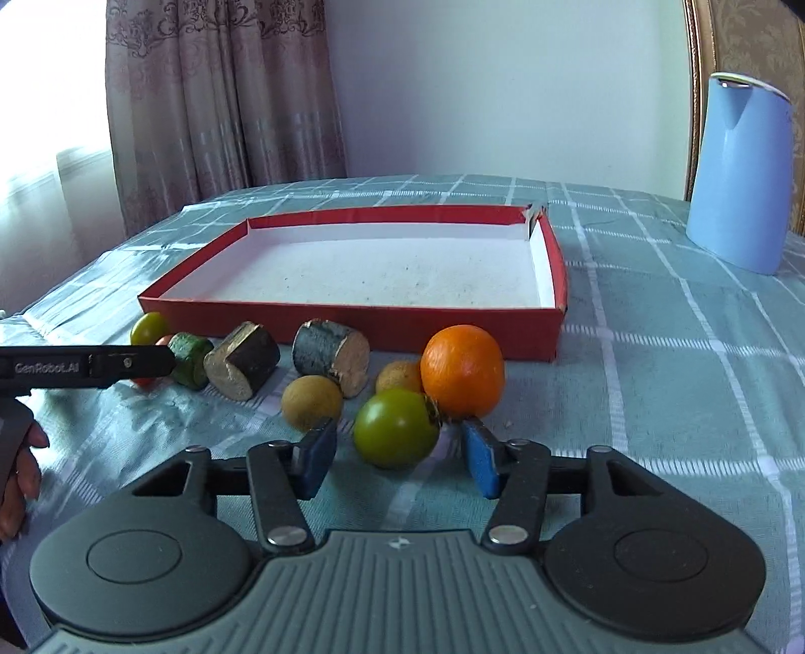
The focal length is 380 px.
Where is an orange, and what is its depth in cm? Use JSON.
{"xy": [462, 371], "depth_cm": 15.7}
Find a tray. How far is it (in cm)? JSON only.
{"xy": [412, 271], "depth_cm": 31.1}
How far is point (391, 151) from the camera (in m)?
1.251
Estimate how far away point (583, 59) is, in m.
0.733
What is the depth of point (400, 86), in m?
1.084
